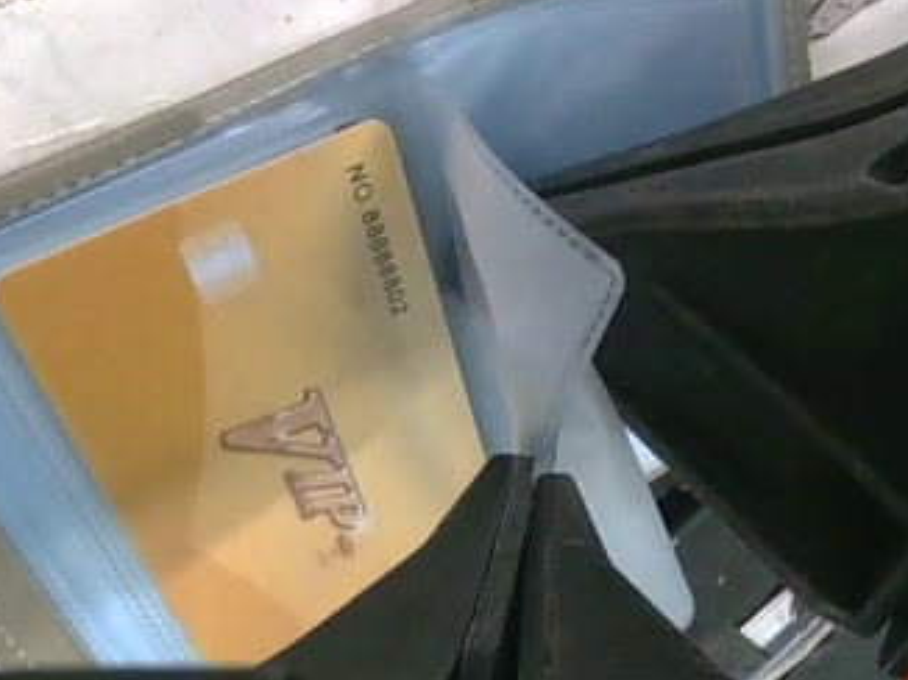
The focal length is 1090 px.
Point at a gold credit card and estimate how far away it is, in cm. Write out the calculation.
Location: (243, 360)
Endpoints: (98, 481), (446, 332)
Size in the image = √((446 − 98)² + (481 − 332)²) = 379 px
Actual size ≈ 5.5 cm
Distance = focal length × actual size / size in the image = 1090 × 5.5 / 379 = 15.8 cm
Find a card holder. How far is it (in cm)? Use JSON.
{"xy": [608, 43], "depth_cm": 17.4}
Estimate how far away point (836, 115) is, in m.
0.129
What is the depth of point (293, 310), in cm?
15.8
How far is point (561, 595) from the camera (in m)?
0.096
